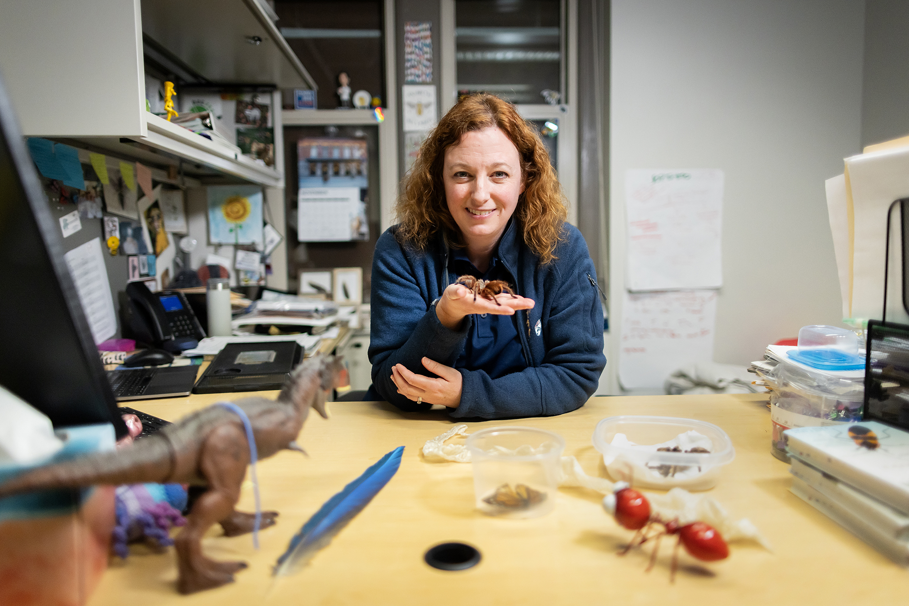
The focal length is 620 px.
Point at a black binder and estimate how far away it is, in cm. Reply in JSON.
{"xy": [250, 367], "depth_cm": 117.6}
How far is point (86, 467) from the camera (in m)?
0.446
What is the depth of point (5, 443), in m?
0.450
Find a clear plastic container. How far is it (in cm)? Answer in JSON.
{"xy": [662, 460], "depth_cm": 65.8}
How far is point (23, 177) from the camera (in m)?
0.443
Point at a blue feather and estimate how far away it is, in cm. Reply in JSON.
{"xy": [337, 513], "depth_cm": 59.9}
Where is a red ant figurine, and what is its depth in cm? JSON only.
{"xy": [643, 519], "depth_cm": 55.6}
